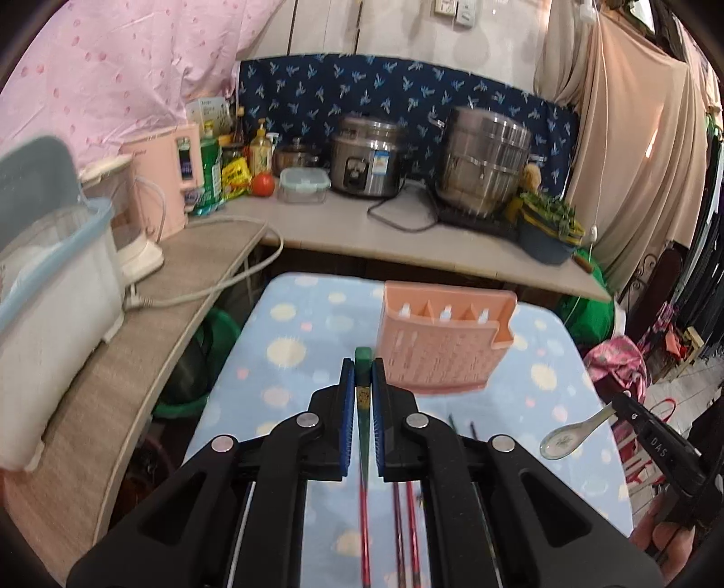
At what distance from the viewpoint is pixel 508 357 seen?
17.55 inches

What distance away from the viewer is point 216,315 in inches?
25.84

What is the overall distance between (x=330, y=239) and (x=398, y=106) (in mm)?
672

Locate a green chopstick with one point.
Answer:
(362, 359)

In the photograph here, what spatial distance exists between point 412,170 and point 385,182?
0.33 meters

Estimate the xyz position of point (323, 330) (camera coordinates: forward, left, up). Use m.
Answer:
(0.461, 0.065, -0.063)

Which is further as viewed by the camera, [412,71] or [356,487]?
[412,71]

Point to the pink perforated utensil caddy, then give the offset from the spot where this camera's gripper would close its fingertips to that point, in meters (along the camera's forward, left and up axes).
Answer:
(441, 343), offset (0.186, -0.093, -0.025)

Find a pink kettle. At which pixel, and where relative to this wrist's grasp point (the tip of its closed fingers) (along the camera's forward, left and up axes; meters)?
[164,181], offset (0.315, 0.420, 0.273)

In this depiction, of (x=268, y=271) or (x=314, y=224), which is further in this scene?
(x=268, y=271)

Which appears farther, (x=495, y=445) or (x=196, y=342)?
(x=196, y=342)

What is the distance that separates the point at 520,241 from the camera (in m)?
0.77

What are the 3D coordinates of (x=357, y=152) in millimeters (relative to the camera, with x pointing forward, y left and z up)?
(750, 16, 417)

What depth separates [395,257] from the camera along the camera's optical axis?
0.62 metres

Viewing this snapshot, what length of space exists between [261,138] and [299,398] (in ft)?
2.88

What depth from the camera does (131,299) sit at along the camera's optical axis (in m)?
0.31

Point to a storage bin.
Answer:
(49,280)

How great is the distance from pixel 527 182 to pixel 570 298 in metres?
0.45

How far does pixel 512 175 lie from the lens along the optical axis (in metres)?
0.67

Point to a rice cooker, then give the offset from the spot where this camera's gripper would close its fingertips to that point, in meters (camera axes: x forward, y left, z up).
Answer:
(366, 163), offset (0.631, -0.012, 0.421)

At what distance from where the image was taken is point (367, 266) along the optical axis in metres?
0.66

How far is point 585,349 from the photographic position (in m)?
0.83

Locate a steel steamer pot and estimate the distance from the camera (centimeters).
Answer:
[486, 165], 65.1 centimeters
